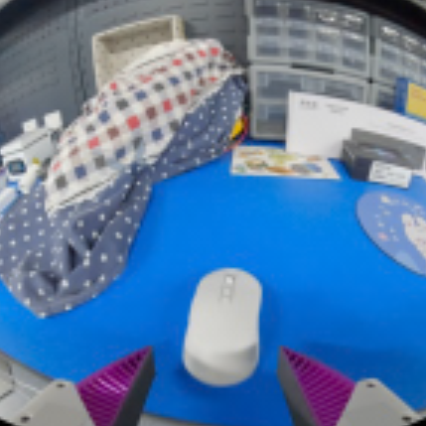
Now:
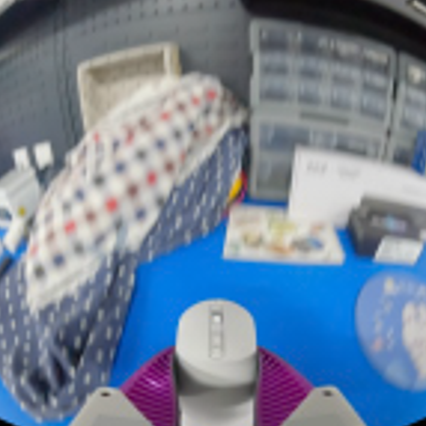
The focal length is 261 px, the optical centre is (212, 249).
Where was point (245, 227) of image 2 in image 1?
[248, 157]
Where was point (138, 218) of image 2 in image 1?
[155, 138]
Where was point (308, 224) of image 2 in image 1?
[305, 156]
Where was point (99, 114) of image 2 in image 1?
[110, 78]
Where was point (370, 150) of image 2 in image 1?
[355, 95]
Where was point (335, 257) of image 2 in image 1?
[332, 177]
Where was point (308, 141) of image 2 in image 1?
[300, 87]
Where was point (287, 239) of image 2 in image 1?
[287, 164]
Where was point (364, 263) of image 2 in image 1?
[360, 182]
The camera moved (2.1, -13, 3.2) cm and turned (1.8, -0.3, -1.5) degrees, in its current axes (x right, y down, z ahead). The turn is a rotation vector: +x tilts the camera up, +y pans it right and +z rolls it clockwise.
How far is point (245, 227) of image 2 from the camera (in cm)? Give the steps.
In image 1: (248, 157)
Lens distortion: too large to triangulate
Estimated depth ≈ 48.4 cm
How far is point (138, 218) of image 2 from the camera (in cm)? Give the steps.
In image 1: (155, 138)
Lens distortion: too large to triangulate
Estimated depth ≈ 37.5 cm
